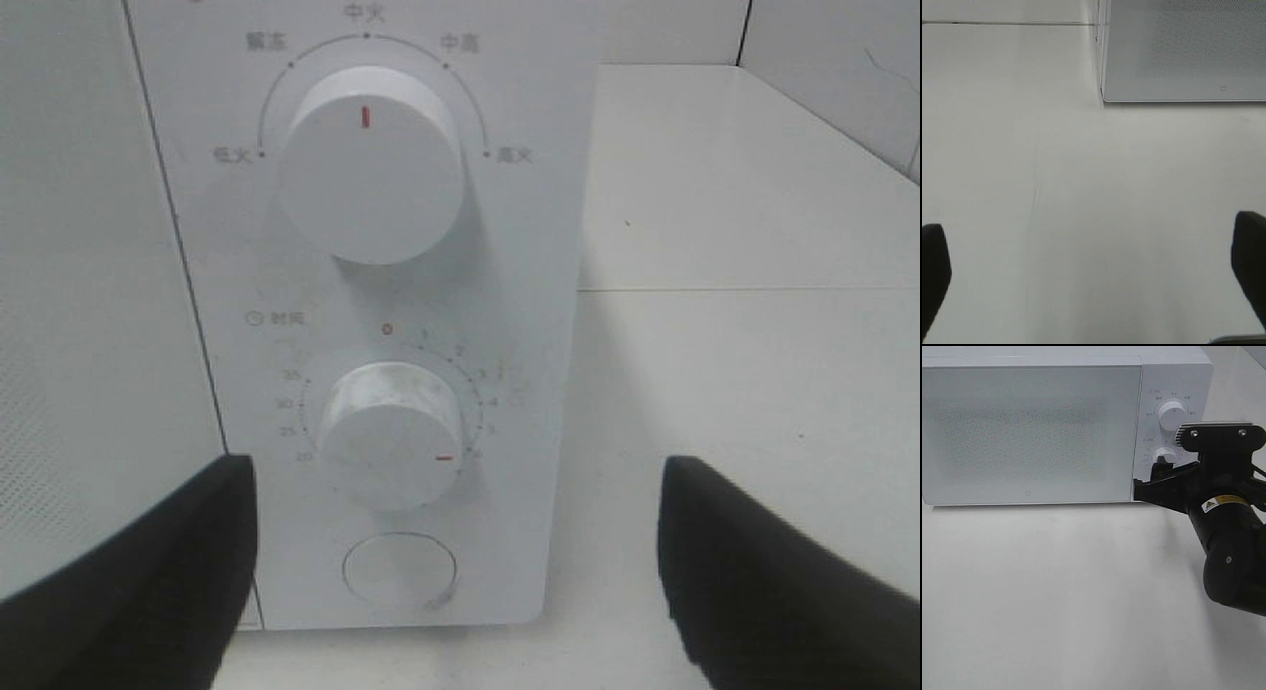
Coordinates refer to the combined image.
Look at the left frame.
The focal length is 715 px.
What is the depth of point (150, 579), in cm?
7.9
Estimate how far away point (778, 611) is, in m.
0.084
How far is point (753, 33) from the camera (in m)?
0.928
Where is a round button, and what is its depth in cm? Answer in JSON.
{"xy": [396, 571], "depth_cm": 22.8}
